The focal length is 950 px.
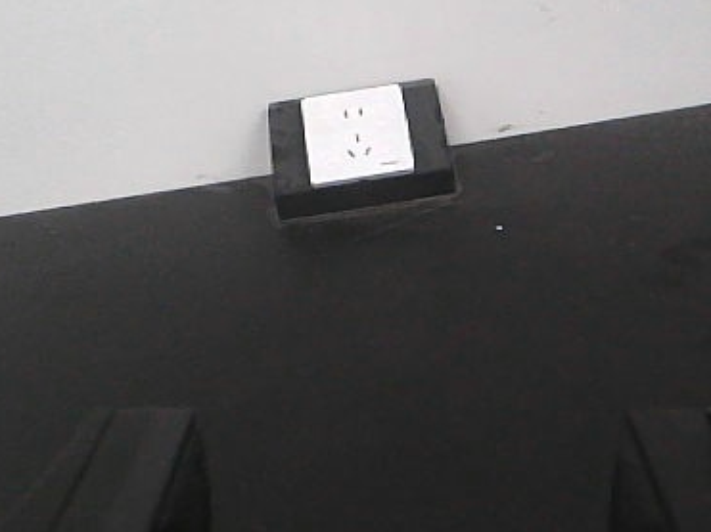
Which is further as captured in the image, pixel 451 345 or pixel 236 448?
pixel 451 345

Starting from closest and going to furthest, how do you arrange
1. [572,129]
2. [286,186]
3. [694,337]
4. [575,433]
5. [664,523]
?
1. [664,523]
2. [575,433]
3. [694,337]
4. [286,186]
5. [572,129]

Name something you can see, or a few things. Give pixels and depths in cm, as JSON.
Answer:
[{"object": "socket", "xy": [363, 138], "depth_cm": 76.9}]

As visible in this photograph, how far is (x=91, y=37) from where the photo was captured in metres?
0.772

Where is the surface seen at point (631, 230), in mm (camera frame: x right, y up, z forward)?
(200, 25, 676)

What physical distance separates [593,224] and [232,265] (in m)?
0.272

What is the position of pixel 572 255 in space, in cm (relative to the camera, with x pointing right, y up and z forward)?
(15.3, 0.7, 66.3)

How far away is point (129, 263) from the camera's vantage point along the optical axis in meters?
0.751

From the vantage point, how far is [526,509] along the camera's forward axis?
482mm

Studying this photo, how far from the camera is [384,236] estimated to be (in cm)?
72.4

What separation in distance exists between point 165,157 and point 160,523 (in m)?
0.757

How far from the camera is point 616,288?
2.039 ft

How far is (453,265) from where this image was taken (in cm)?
67.6

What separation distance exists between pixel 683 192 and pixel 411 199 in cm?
21.1

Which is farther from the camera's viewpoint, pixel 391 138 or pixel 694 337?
pixel 391 138

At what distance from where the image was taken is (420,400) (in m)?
0.563

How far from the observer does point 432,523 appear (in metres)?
0.486

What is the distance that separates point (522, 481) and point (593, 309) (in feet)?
0.507
